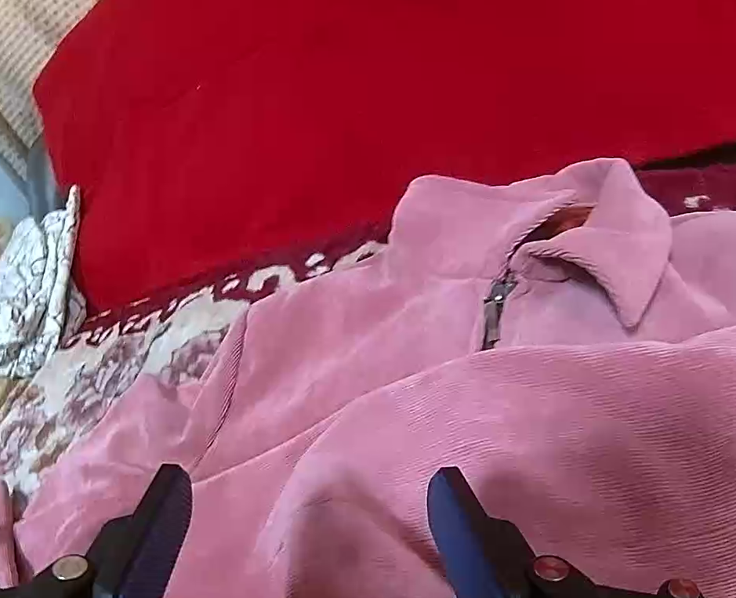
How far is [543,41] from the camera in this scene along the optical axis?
349 mm

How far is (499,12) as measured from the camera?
1.187ft

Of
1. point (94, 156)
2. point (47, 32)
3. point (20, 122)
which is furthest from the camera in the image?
point (20, 122)

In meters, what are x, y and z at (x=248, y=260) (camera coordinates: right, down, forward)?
(-0.124, -0.041, 0.494)

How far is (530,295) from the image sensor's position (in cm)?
22.2

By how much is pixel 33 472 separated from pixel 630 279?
555 mm

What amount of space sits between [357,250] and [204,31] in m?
0.387

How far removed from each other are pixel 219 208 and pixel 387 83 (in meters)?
0.259

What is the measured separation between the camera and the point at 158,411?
34.8 centimetres

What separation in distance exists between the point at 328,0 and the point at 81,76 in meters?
0.530

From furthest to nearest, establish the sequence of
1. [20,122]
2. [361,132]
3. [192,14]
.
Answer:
1. [20,122]
2. [192,14]
3. [361,132]

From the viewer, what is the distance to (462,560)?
8.6 centimetres

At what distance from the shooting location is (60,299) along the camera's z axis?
0.688 meters

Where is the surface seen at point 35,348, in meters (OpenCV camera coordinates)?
(-0.552, 0.073, 0.662)

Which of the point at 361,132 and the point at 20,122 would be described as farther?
the point at 20,122

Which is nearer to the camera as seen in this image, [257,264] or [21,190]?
[257,264]

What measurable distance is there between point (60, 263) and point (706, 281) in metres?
0.870

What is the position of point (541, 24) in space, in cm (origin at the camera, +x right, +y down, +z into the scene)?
(15.5, -23.6, 34.6)

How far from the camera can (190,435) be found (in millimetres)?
319

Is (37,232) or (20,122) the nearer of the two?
(37,232)

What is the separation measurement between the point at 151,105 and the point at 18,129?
82.9cm

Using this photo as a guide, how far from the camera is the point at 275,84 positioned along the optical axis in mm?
493

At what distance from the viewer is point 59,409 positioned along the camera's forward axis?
49.4 centimetres
